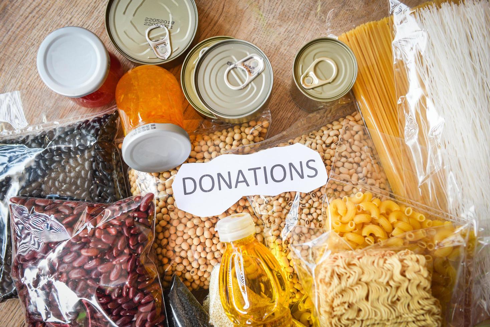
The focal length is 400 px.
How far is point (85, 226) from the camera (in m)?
0.337
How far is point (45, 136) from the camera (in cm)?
37.1
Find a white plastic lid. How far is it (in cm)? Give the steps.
Pixel: (73, 61)
Edge pixels: (41, 43), (104, 79)
Size in pixels = sqrt((104 - 41)^2 + (79 - 43)^2) = 73 px
Real size: about 6.6 cm
Distance from the camera = focal length * real size / size in pixels = 400 * 6.6 / 73 = 36.2 cm
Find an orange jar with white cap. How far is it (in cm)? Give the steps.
Pixel: (152, 120)
Edge pixels: (143, 65), (160, 171)
Size in pixels = sqrt((160 - 143)^2 + (171 - 65)^2) = 107 px
Real size: about 9.7 cm
Distance from the camera = focal length * real size / size in pixels = 400 * 9.7 / 107 = 36.3 cm
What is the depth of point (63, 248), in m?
0.329
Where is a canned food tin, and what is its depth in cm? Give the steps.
Pixel: (234, 80)
Edge pixels: (222, 40), (246, 121)
Size in pixels = sqrt((246 - 222)^2 + (121 - 40)^2) = 84 px
Real size: about 7.7 cm
Distance from the camera = focal length * real size / size in pixels = 400 * 7.7 / 84 = 36.7 cm
